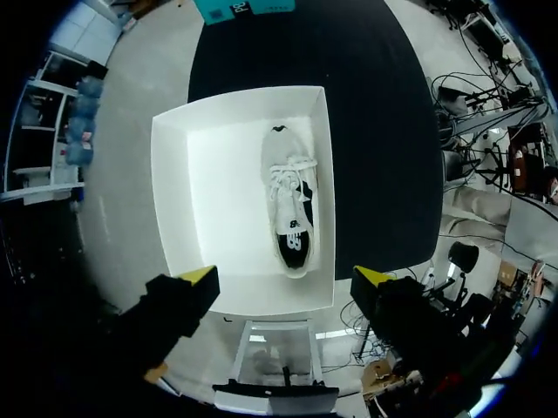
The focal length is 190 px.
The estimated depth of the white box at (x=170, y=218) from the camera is 0.315 meters.
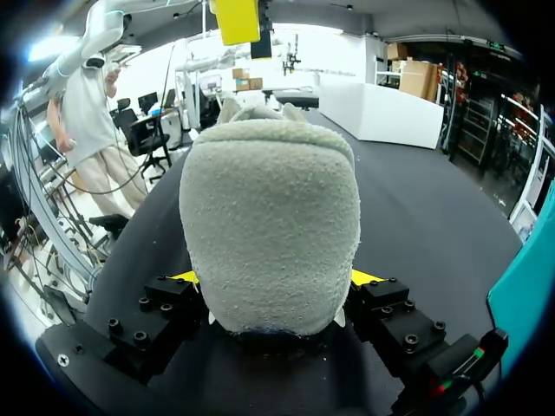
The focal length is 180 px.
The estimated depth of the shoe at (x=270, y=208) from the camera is 0.054 meters.
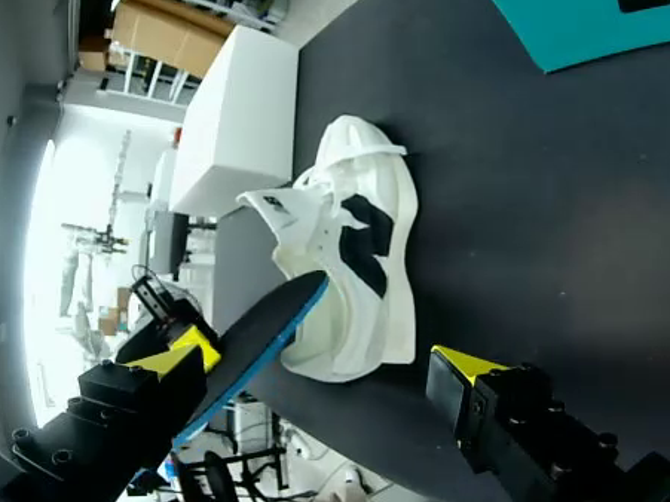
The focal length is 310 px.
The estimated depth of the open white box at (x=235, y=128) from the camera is 0.449 meters.
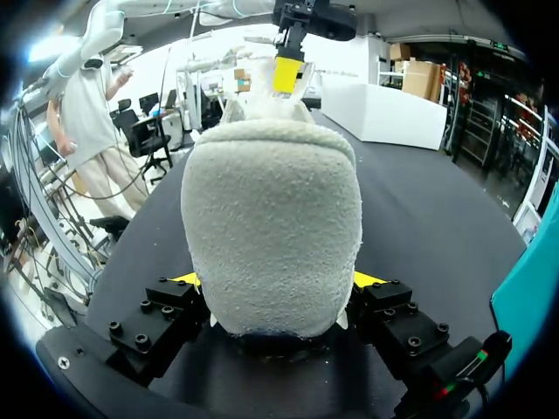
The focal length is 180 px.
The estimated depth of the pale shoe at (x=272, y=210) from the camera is 0.054 meters.
